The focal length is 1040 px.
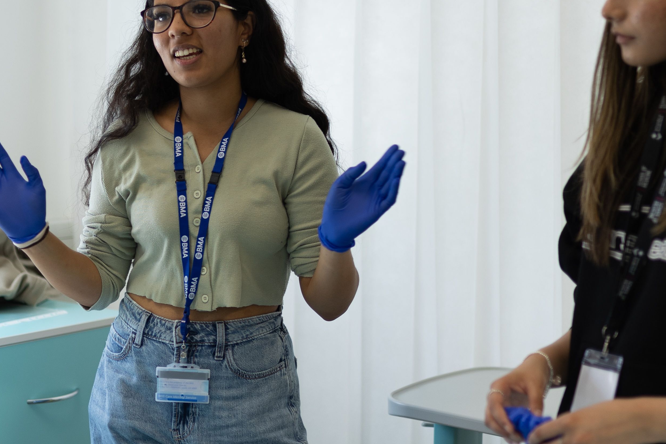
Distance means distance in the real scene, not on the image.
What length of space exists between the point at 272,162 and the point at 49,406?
44.9 inches

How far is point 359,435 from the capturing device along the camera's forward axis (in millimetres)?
2765

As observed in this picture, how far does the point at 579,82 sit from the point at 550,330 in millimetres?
579

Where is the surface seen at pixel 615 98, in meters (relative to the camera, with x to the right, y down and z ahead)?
(0.36, -0.16, 1.39)

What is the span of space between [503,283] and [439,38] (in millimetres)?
616

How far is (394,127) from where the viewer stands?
2.68m

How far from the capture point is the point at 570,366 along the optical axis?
1.39 meters

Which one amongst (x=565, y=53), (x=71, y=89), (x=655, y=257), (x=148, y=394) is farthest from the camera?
(x=71, y=89)

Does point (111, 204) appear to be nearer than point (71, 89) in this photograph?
Yes

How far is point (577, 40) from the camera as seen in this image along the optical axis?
2.49 metres

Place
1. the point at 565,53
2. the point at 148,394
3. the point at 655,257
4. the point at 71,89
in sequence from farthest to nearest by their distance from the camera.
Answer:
the point at 71,89, the point at 565,53, the point at 148,394, the point at 655,257

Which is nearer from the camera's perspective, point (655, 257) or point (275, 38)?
point (655, 257)

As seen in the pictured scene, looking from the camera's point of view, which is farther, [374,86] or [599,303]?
[374,86]

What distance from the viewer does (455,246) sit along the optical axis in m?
2.62

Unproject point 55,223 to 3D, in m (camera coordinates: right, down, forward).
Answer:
(-0.91, 0.00, 3.34)

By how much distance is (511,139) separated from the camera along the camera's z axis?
2544mm

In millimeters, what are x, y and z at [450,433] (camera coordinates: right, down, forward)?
(213, 390, 1954)

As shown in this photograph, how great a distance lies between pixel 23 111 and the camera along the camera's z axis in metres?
3.24

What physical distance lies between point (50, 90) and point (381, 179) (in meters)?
1.94

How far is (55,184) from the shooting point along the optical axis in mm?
3375

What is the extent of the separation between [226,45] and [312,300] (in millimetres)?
480

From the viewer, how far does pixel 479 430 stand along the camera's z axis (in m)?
1.90

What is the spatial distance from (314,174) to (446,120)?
0.83 meters
